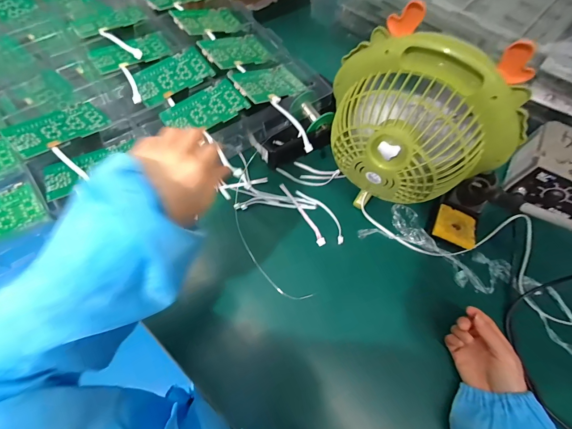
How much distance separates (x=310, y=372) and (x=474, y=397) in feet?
0.69

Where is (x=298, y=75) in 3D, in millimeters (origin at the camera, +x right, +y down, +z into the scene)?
(22, -266, 554)

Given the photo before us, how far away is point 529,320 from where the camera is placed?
17.83 inches

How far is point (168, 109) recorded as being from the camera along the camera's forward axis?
0.47 m

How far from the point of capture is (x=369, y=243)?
49.3 centimetres

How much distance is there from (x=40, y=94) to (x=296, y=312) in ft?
1.91

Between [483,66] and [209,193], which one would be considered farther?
[483,66]

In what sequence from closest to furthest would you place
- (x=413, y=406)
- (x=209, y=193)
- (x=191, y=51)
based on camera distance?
(x=209, y=193) < (x=413, y=406) < (x=191, y=51)

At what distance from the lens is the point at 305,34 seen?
83.8cm

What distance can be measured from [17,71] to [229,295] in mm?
554

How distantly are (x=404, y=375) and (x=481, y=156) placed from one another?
1.075 feet

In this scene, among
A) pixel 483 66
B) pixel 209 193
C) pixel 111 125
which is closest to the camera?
pixel 209 193

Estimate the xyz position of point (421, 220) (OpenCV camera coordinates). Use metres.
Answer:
(0.239, 0.010, 0.517)

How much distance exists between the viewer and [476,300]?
466 millimetres

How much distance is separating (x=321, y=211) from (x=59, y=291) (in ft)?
1.29

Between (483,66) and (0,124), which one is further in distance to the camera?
(0,124)

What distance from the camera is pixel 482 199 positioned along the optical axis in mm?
477

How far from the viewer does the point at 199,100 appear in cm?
47.5

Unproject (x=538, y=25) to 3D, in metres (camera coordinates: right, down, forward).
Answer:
(0.500, -0.375, 0.602)

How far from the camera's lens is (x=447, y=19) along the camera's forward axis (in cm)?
60.2

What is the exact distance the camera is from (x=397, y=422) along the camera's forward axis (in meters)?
0.39

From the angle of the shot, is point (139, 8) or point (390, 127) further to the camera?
point (139, 8)

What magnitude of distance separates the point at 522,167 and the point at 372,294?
354 mm
